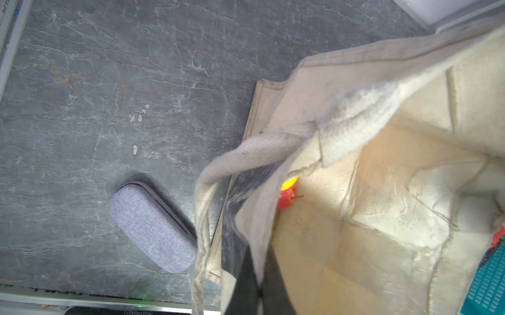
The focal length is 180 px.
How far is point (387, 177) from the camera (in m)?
0.278
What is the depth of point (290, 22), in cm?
34.0
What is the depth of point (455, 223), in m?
0.221
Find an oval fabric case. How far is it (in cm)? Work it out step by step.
Pixel: (144, 217)
Edge pixels: (118, 189), (189, 265)
Size in pixels = sqrt((189 - 118)^2 + (265 - 189)^2) = 104 px
Physical size ≈ 15.8 cm
Distance from the camera = focal length * physical size / size in pixels = 180 * 15.8 / 104 = 27.3 cm
